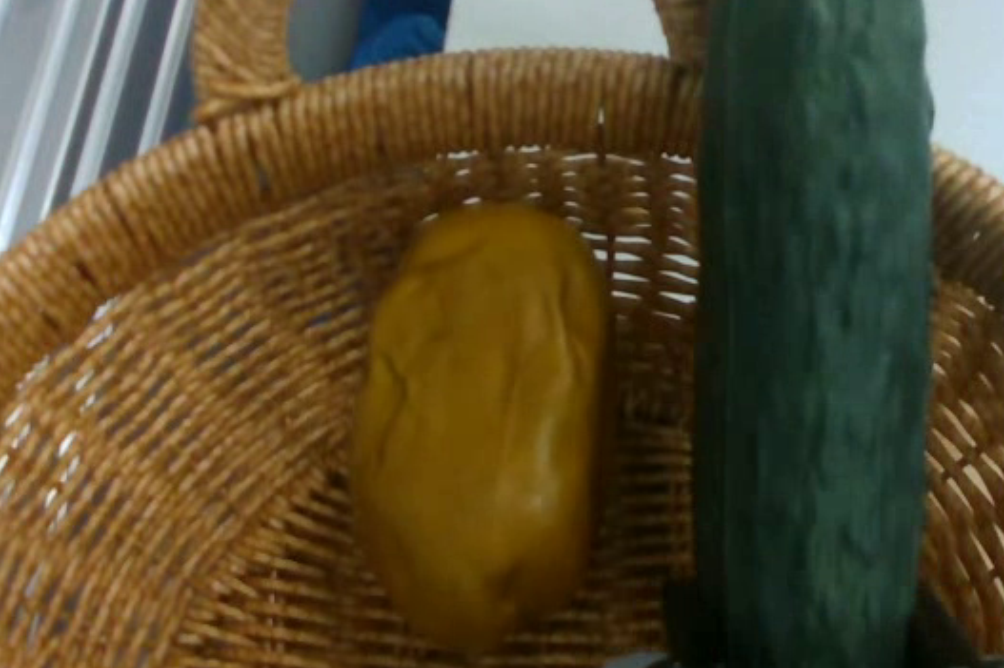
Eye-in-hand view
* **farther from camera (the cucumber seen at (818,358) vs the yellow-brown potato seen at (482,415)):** The yellow-brown potato.
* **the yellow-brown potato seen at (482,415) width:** 5 cm.
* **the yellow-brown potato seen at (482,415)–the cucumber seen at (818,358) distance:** 9 cm.
